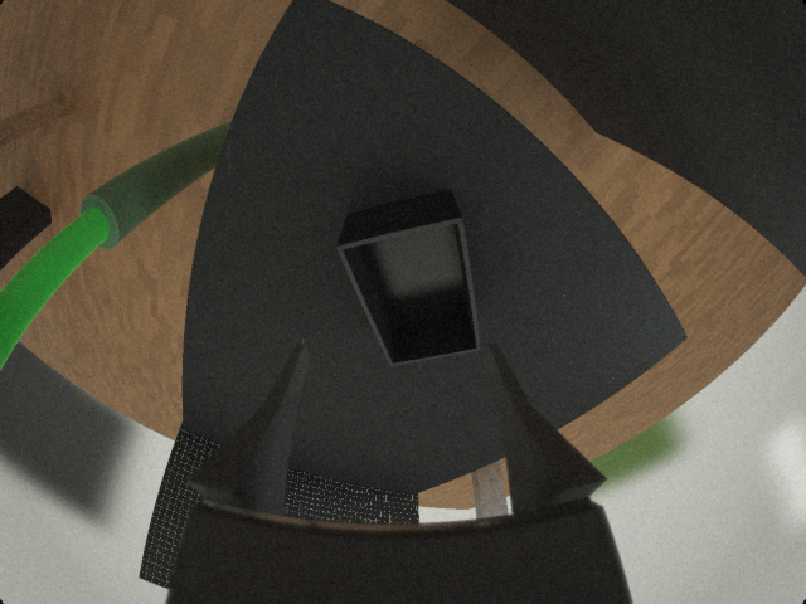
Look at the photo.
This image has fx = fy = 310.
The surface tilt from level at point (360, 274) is 89 deg.
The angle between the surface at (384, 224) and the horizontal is 90 deg.
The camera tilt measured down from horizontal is 49 deg.
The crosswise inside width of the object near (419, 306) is 102 millimetres.
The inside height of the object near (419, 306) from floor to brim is 64 millimetres.
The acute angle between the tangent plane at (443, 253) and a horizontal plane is 0 deg.
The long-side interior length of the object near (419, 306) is 163 millimetres.
